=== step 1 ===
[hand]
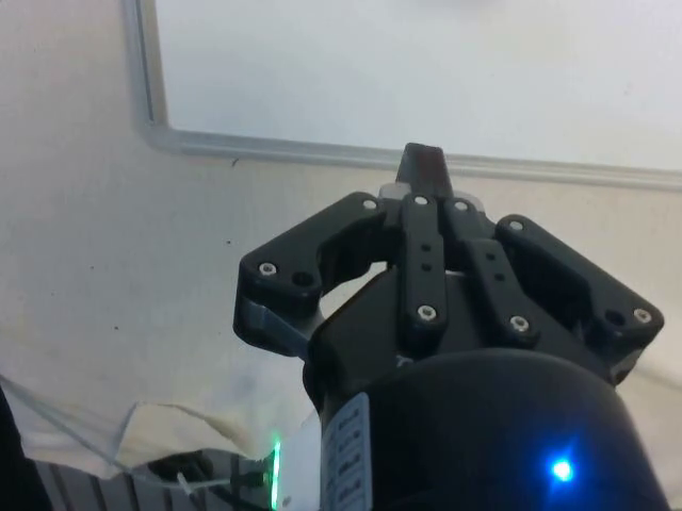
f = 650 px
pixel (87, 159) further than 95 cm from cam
no
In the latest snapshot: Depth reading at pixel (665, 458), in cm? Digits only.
69.4
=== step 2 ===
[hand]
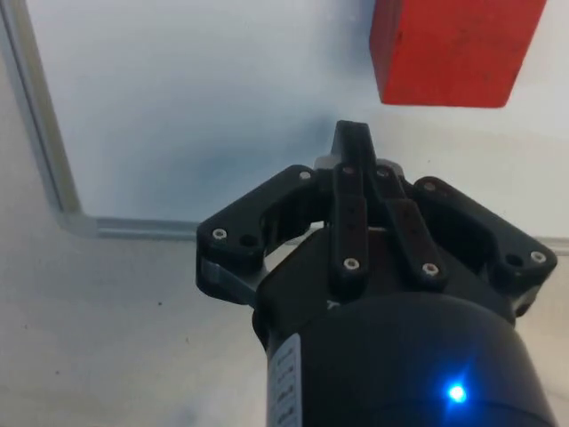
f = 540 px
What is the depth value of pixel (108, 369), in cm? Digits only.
47.9
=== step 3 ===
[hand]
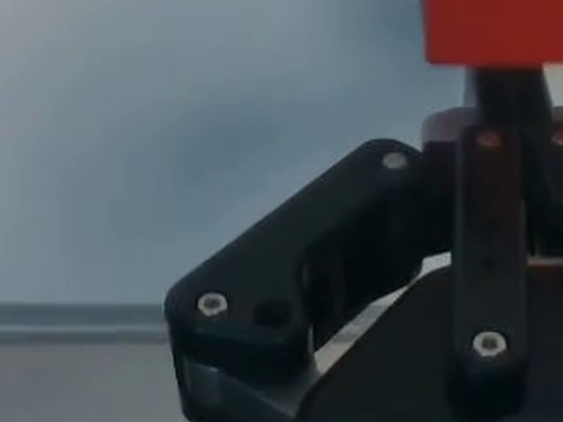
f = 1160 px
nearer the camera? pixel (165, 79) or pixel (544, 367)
pixel (544, 367)
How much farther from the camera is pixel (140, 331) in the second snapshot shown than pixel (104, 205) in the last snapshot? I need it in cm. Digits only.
11.0
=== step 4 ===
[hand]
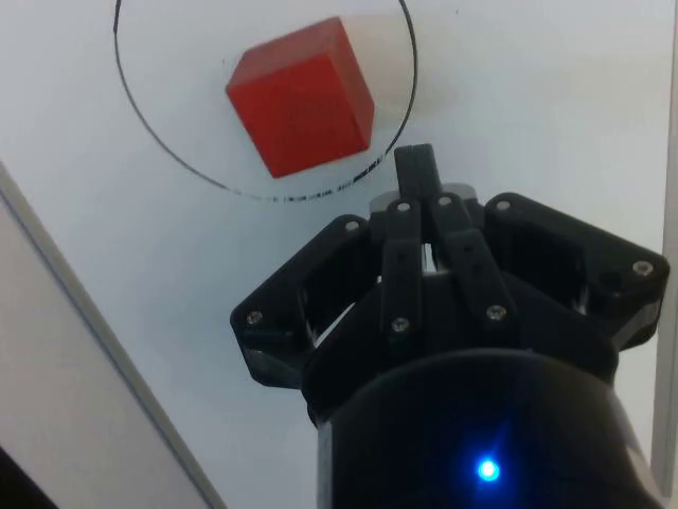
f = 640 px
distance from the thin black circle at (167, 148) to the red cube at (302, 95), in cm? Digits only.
11.9
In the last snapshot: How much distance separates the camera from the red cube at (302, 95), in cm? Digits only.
27.0
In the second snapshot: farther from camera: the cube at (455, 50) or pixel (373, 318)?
cube at (455, 50)
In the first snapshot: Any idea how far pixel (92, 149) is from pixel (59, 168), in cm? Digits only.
3.1
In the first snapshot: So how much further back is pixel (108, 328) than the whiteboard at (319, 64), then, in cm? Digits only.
17.4
